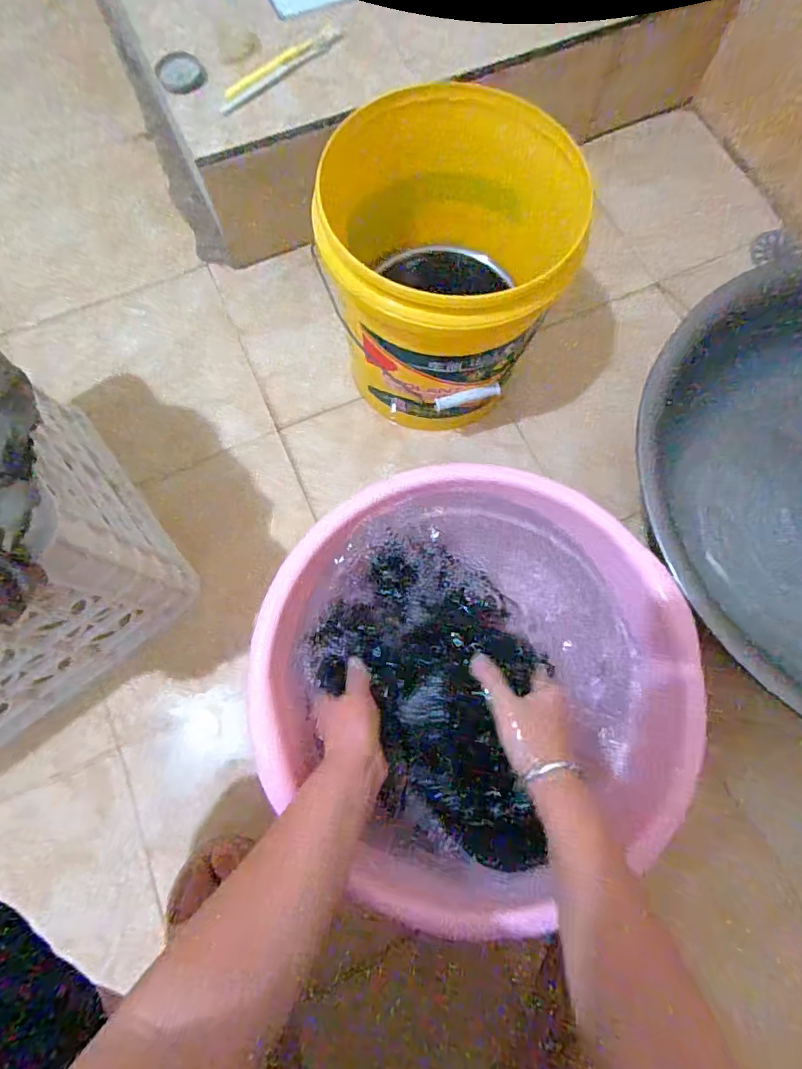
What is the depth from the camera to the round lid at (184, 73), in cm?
62.7
